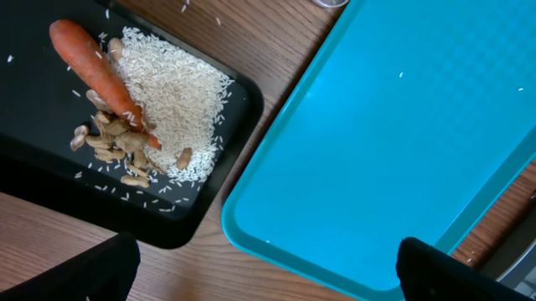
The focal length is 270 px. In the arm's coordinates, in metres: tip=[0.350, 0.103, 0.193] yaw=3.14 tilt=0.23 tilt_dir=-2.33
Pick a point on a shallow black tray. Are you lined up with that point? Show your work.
Shallow black tray: pixel (24, 117)
Where the gripper would land: (238, 131)
Offset right in the image ~ -0.195 m
Offset up in the image ~ 0.017 m
Image right, in the arm's axes = (cos(yaw), sin(yaw)) = (cos(3.14), sin(3.14)) = (-1.000, 0.002)
Image up, in the arm's axes = (-sin(yaw), cos(yaw)) = (-0.002, -1.000)
Move = offset right * image right + offset up * image up = -0.195 * (-1.000, 0.002) + 0.017 * (-0.002, -1.000) = (0.195, -0.017) m
Goal = tip + move = (0.350, 0.103) + (0.195, -0.017) = (0.545, 0.086) m
Length of the move = sqrt(0.195**2 + (-0.017)**2) = 0.196 m
Lined up (within 0.02 m)? 0.196 >= 0.02, so no
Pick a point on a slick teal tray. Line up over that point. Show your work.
Slick teal tray: pixel (402, 125)
Where the gripper would land: (238, 131)
Offset right in the image ~ 0.184 m
Offset up in the image ~ 0.001 m
Image right, in the arm's axes = (cos(yaw), sin(yaw)) = (cos(3.14), sin(3.14)) = (-1.000, 0.002)
Image up, in the arm's axes = (-sin(yaw), cos(yaw)) = (-0.002, -1.000)
Move = offset right * image right + offset up * image up = 0.184 * (-1.000, 0.002) + 0.001 * (-0.002, -1.000) = (-0.184, -0.001) m
Goal = tip + move = (0.350, 0.103) + (-0.184, -0.001) = (0.166, 0.102) m
Length of the move = sqrt((-0.184)**2 + (-0.001)**2) = 0.184 m
Lined up before moving (within 0.02 m)? 0.184 >= 0.02, so no
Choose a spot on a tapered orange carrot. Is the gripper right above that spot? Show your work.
Tapered orange carrot: pixel (95, 75)
Where the gripper would land: (238, 131)
Offset right in the image ~ -0.118 m
Offset up in the image ~ 0.055 m
Image right, in the arm's axes = (cos(yaw), sin(yaw)) = (cos(3.14), sin(3.14)) = (-1.000, 0.002)
Image up, in the arm's axes = (-sin(yaw), cos(yaw)) = (-0.002, -1.000)
Move = offset right * image right + offset up * image up = -0.118 * (-1.000, 0.002) + 0.055 * (-0.002, -1.000) = (0.118, -0.055) m
Goal = tip + move = (0.350, 0.103) + (0.118, -0.055) = (0.468, 0.048) m
Length of the move = sqrt(0.118**2 + (-0.055)**2) = 0.130 m
Lined up (within 0.02 m)? 0.130 >= 0.02, so no
